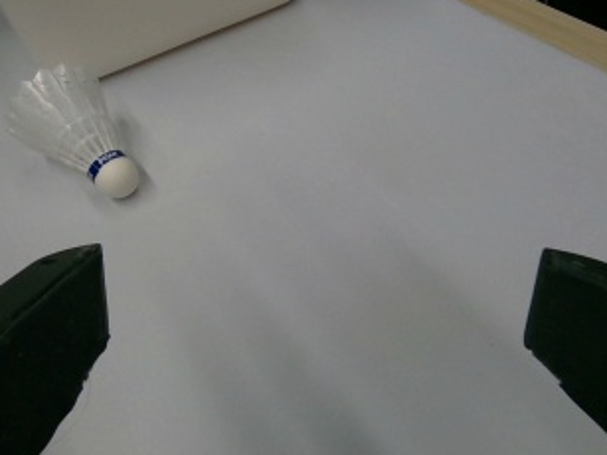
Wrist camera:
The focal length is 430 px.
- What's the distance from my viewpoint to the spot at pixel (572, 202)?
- Somewhere near 26.2 cm.
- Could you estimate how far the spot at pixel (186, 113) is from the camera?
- Estimated at 30.3 cm.
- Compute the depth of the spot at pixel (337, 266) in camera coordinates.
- The camera is 23.1 cm from the spot at pixel (337, 266).
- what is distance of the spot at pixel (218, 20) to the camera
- The camera is 34.7 cm from the spot at pixel (218, 20).
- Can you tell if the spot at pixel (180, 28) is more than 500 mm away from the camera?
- no
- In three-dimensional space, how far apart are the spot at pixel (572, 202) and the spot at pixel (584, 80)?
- About 12.8 cm, straight-line.
